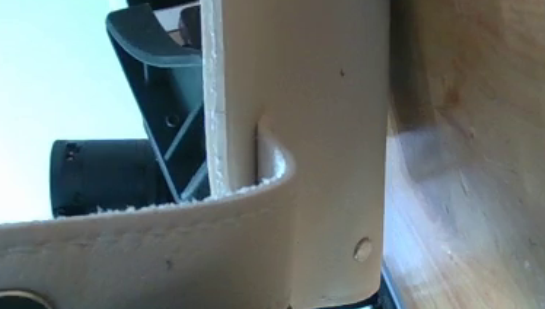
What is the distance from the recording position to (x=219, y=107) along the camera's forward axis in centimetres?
11.6

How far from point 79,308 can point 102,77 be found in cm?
72.2

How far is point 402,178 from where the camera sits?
247 millimetres

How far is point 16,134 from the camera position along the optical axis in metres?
0.783

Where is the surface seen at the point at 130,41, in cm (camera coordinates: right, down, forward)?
(-5.9, -4.7, 27.1)

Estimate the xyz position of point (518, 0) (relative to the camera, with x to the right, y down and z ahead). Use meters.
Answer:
(0.034, -0.021, 0.089)

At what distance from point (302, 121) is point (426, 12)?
38 mm

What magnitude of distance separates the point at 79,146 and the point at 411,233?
191 mm

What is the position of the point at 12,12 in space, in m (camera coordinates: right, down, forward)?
(-0.298, -0.161, 0.745)

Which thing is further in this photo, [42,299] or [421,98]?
[421,98]

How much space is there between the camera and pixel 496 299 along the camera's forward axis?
152 millimetres

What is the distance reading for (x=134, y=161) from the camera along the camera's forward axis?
35.1cm

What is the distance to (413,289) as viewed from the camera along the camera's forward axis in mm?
340

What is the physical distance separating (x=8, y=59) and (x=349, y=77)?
70.1cm

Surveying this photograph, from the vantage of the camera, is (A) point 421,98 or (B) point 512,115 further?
(A) point 421,98

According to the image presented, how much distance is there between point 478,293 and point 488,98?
0.245 ft

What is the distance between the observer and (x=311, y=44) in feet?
0.442

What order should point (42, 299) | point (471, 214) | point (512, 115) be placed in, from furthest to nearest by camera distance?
point (471, 214) → point (512, 115) → point (42, 299)

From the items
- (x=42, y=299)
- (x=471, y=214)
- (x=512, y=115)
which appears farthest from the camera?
(x=471, y=214)

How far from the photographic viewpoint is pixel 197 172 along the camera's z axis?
0.257 metres

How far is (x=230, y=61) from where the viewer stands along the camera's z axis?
0.378 feet

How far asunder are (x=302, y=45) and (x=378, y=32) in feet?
0.092
